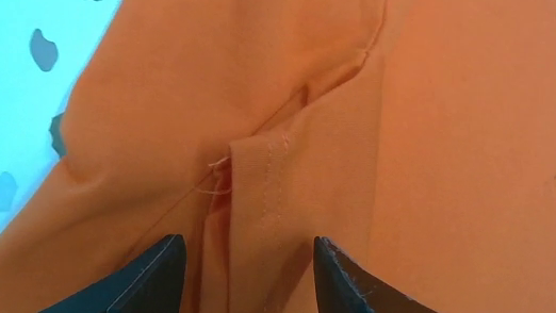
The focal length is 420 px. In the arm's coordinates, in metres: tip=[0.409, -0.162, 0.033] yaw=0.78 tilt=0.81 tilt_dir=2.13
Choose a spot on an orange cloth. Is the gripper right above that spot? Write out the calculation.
Orange cloth: at (381, 84)
Going straight down, the gripper lands at: (246, 242)
Gap right in the picture ≈ 0.058 m
Gap up in the picture ≈ 0.060 m
Picture right, in the arm's axes = (cos(yaw), sin(yaw)) = (cos(0.78), sin(0.78)) = (0.711, 0.703)
Picture up, in the arm's axes = (-sin(yaw), cos(yaw)) = (-0.703, 0.711)
Move = gap right · picture right + gap up · picture up = 0.058 · (0.711, 0.703) + 0.060 · (-0.703, 0.711) = (-0.001, 0.083) m
Goal = tip + move = (0.409, -0.162) + (-0.001, 0.083) = (0.408, -0.079) m
Length of the move = √((-0.001)² + 0.083²) = 0.083 m
Lined up (within 0.02 m)? 0.083 ≥ 0.02, so no
